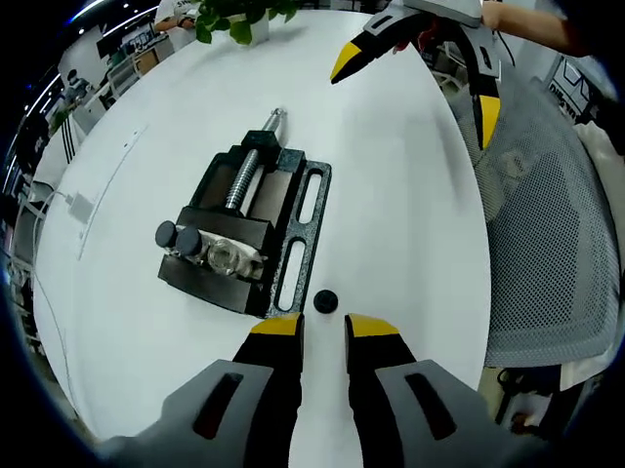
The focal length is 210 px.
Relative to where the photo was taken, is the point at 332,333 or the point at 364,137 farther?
the point at 364,137

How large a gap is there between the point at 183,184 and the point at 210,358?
0.622 ft

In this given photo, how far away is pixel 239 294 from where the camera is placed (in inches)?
4.46

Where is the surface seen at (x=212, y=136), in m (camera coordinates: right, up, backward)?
(-0.147, 0.123, -0.234)

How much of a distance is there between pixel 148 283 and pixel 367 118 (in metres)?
0.328

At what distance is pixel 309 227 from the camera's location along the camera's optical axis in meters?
0.172

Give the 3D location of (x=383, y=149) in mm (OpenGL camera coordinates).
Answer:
(72, 90, -219)

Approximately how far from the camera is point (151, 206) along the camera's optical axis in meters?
0.191

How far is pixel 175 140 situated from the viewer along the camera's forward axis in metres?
0.238

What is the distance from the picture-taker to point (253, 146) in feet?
0.546

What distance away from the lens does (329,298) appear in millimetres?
150

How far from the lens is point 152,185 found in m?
0.204

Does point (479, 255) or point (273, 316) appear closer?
point (273, 316)

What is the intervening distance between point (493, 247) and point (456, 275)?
0.284ft

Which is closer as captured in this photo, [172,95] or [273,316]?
[273,316]

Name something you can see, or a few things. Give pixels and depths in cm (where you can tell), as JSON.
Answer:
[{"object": "small dark rubber stopper", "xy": [325, 301], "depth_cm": 14.9}, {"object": "black vise", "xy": [248, 224], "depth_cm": 13.1}, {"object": "grey mesh chair", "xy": [548, 214]}]

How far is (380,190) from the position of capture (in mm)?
196

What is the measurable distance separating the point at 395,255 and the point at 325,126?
0.174m
